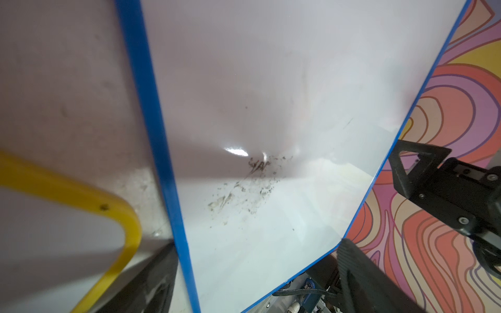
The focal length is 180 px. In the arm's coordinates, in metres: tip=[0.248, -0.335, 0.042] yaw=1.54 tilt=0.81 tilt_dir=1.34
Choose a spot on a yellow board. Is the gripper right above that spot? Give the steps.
Yellow board: pixel (77, 193)
Going straight down, the gripper lands at: (222, 223)
Error right in the image: about -0.046 m
Error up in the image: about 0.057 m
Image right, in the arm's axes = (cos(yaw), sin(yaw)) = (cos(1.54), sin(1.54)) = (0.031, 1.000)
Image up, in the arm's axes = (-sin(yaw), cos(yaw)) = (-1.000, 0.031)
Move = error right * image right + error up * image up = -0.046 * (0.031, 1.000) + 0.057 * (-1.000, 0.031) = (-0.058, -0.044) m
Target = tip + move = (0.248, -0.335) + (-0.058, -0.044) = (0.190, -0.379) m
Distance to move = sqrt((-0.058)^2 + (-0.044)^2) = 0.073 m
Lined up (within 0.02 m)? 0.073 >= 0.02, so no
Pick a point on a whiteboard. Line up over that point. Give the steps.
Whiteboard: pixel (286, 85)
Going straight down, the gripper lands at: (222, 223)
Error right in the image: about 0.035 m
Error up in the image: about 0.074 m
Image right, in the arm's axes = (cos(yaw), sin(yaw)) = (cos(1.54), sin(1.54)) = (0.031, 1.000)
Image up, in the arm's axes = (-sin(yaw), cos(yaw)) = (-1.000, 0.031)
Move = error right * image right + error up * image up = 0.035 * (0.031, 1.000) + 0.074 * (-1.000, 0.031) = (-0.073, 0.037) m
Target = tip + move = (0.248, -0.335) + (-0.073, 0.037) = (0.175, -0.298) m
Distance to move = sqrt((-0.073)^2 + 0.037^2) = 0.082 m
Lined up already (within 0.02 m)? 0.082 >= 0.02, so no
